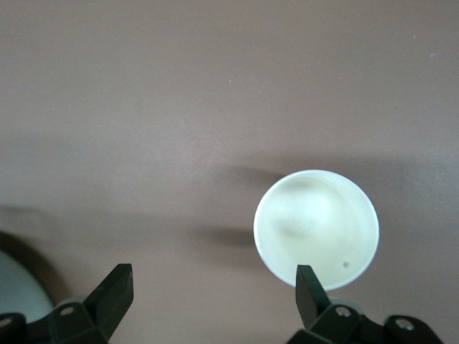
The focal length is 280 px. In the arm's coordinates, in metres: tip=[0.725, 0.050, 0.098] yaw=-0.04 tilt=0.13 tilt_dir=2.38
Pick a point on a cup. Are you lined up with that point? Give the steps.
Cup: pixel (316, 220)
Going straight down, the gripper lands at: (231, 239)
Gap right in the image ≈ 0.078 m
Gap up in the image ≈ 0.018 m
Image right, in the arm's axes = (cos(yaw), sin(yaw)) = (cos(-0.04), sin(-0.04)) = (0.999, -0.040)
Image up, in the arm's axes = (-sin(yaw), cos(yaw)) = (0.040, 0.999)
Move = gap right · image right + gap up · image up = 0.078 · (0.999, -0.040) + 0.018 · (0.040, 0.999) = (0.079, 0.015) m
New position = tip + move = (0.725, 0.050) + (0.079, 0.015) = (0.804, 0.065) m
Distance to move = √(0.079² + 0.015²) = 0.080 m
Lined up (within 0.02 m)? 0.080 ≥ 0.02, so no
